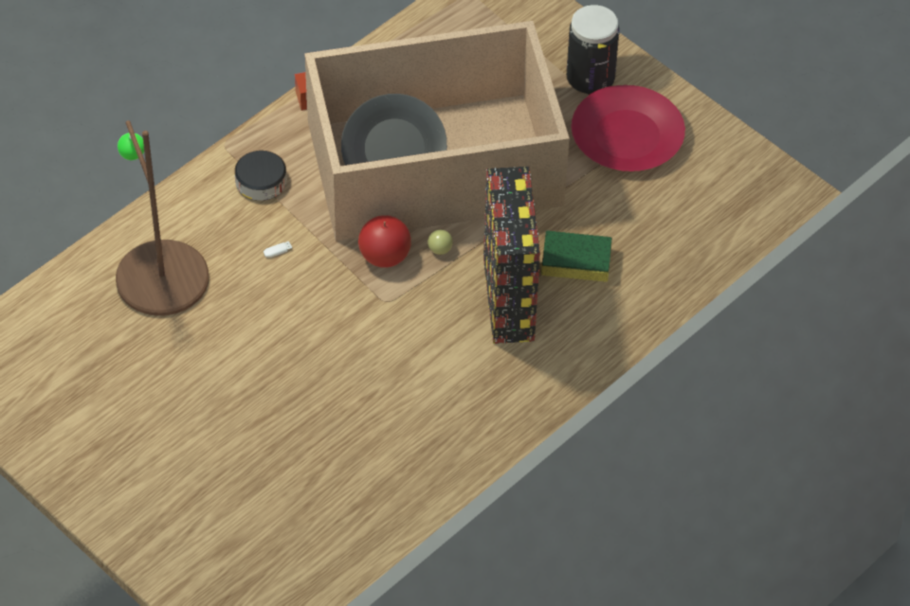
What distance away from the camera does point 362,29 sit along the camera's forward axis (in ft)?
18.793

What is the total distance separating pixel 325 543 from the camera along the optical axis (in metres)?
4.020

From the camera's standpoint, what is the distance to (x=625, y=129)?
451.4 centimetres

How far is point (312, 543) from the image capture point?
402.1 centimetres

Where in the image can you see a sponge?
(576, 256)

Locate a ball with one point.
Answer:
(129,147)

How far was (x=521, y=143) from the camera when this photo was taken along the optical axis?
427.4cm

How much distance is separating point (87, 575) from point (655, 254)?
1.268 meters

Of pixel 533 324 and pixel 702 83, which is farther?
pixel 702 83

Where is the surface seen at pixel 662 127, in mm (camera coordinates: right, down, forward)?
(347, -294, 4515)

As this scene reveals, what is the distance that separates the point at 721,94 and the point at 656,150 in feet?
3.880

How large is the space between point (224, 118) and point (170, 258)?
1.286m

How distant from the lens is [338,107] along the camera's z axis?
14.717 feet

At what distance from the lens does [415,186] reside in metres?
4.296

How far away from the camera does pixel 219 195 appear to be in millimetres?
4423

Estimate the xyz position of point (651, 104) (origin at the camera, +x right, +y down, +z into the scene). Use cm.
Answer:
(33.1, -33.4, 453.7)

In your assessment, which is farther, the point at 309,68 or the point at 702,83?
the point at 702,83

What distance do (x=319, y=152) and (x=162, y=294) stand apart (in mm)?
356
